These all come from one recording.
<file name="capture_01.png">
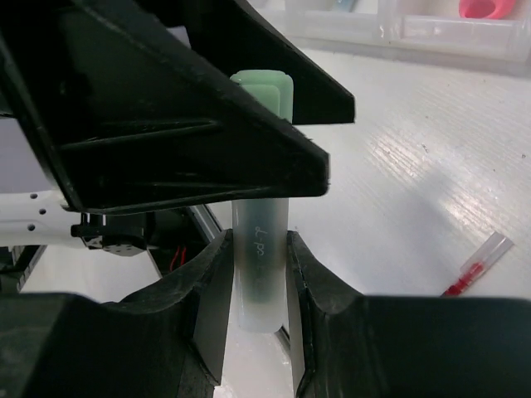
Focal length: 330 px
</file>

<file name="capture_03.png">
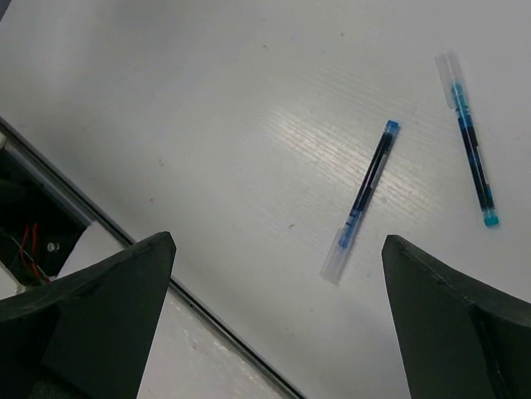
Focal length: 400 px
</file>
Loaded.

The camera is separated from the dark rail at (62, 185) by 48.3 cm.
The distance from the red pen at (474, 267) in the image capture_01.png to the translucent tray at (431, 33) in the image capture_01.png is 20.9 cm.
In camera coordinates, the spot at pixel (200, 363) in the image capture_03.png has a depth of 36.5 cm.
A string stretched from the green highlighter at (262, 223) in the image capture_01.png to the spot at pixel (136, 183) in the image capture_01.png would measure 4.9 cm.
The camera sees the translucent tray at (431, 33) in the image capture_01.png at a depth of 29.1 cm.
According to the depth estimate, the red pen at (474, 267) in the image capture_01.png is 26.8 cm from the camera.
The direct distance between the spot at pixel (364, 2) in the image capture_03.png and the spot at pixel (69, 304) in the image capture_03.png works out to 35.2 cm.
